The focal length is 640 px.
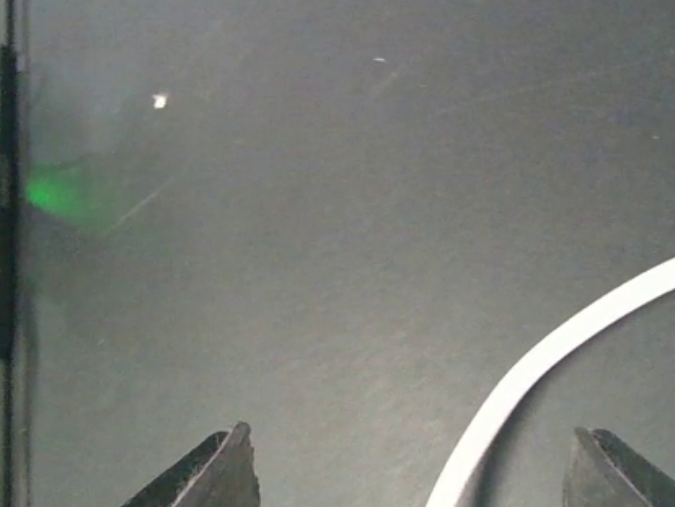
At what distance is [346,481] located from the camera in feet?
0.69

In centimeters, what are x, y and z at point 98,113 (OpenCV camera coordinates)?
(-12.5, -7.4, 34.5)

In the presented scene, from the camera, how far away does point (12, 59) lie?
0.41m

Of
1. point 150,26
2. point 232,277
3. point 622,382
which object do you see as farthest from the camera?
point 150,26

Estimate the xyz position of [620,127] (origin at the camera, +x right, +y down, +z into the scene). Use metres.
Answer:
(0.083, -0.037, 0.179)

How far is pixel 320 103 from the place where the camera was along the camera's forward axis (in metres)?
0.25

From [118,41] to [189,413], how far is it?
0.21 meters

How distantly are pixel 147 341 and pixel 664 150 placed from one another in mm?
218

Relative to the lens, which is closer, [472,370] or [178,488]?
[178,488]

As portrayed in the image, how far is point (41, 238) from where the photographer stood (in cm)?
35.1

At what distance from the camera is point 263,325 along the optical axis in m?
0.25

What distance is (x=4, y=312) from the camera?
34.6cm

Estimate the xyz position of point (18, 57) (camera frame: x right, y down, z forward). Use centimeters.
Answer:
(-19.7, -12.2, 41.0)

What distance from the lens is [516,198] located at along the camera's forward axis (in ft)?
0.64

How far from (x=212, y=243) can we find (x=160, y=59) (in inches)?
4.37

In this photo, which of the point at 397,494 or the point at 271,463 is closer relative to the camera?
the point at 397,494

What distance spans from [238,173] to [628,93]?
0.16 metres

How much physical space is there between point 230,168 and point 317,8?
0.08 meters

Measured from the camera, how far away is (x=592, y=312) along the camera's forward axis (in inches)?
6.75

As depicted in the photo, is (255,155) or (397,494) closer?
(397,494)

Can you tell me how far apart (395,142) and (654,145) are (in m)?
0.09

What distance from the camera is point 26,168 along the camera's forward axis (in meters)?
0.38

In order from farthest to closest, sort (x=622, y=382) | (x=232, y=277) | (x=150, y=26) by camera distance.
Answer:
(x=150, y=26) → (x=232, y=277) → (x=622, y=382)
